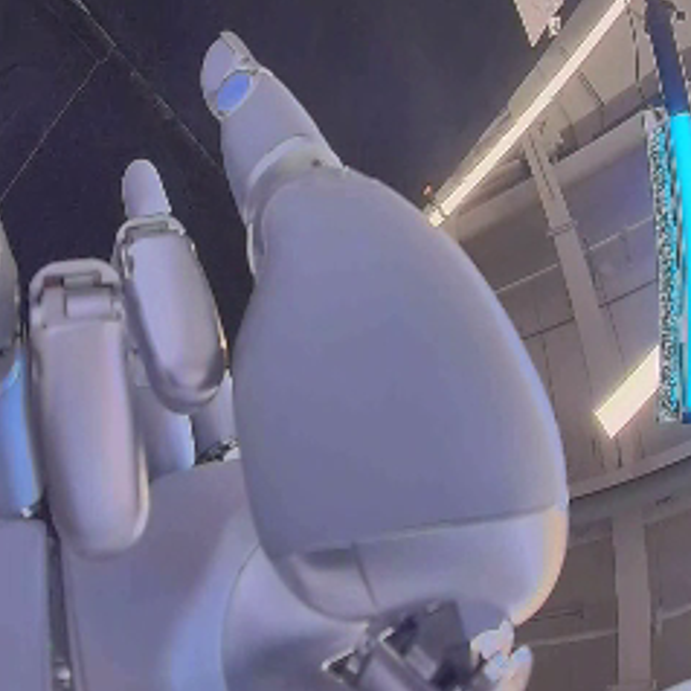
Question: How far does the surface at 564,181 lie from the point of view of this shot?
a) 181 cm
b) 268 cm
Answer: b

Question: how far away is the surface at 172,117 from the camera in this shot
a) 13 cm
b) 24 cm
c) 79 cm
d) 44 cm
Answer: c

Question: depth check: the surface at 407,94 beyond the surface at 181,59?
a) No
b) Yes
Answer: b

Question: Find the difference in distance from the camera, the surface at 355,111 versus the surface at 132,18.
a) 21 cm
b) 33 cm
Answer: b

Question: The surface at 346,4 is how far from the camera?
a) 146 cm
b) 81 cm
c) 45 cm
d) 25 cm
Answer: b

